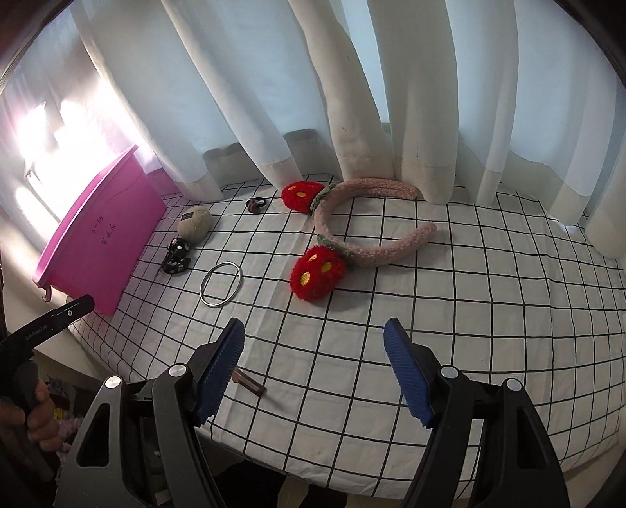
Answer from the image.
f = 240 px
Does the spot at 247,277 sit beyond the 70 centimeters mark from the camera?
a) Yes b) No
b)
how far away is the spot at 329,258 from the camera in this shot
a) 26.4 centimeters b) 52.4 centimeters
a)
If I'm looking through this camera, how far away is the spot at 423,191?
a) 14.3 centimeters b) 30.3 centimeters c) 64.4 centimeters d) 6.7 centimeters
b)
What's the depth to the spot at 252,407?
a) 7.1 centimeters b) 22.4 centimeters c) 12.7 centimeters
b)
